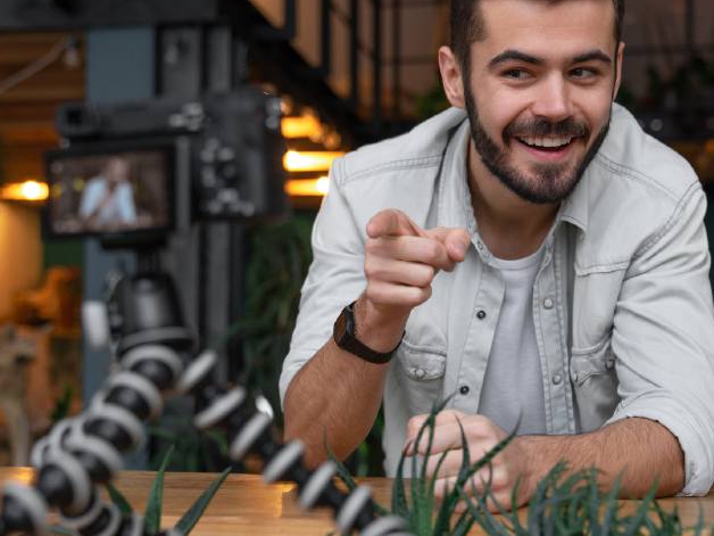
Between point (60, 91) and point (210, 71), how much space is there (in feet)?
5.12

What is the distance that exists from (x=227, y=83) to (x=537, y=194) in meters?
1.73

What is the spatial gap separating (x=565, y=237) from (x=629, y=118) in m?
0.22

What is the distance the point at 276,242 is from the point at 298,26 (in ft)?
13.5

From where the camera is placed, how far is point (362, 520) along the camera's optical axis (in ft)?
1.70

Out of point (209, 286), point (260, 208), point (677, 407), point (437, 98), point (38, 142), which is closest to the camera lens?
point (260, 208)

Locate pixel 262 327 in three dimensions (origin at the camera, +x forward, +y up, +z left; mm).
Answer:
(2599, -148, 237)

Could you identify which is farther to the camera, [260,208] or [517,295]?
[517,295]

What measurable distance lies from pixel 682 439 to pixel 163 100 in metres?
0.79

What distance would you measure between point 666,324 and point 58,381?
12.4 feet

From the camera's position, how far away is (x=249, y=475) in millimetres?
1161

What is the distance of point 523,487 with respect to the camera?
3.25ft

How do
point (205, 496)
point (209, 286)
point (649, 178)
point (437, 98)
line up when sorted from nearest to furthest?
point (205, 496)
point (649, 178)
point (209, 286)
point (437, 98)

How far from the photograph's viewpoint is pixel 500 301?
4.81 ft

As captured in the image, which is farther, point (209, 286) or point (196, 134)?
point (209, 286)

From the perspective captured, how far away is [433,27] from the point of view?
6919 millimetres

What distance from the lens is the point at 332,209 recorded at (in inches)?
60.0

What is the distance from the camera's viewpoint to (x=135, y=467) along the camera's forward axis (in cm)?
299

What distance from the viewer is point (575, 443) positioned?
3.58 feet

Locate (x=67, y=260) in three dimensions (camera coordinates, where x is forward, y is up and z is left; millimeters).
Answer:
(8045, 61, 2237)

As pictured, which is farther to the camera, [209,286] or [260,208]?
[209,286]

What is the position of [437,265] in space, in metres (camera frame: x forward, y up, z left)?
(0.91, 0.00, -0.07)

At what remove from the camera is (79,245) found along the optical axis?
6.92 m
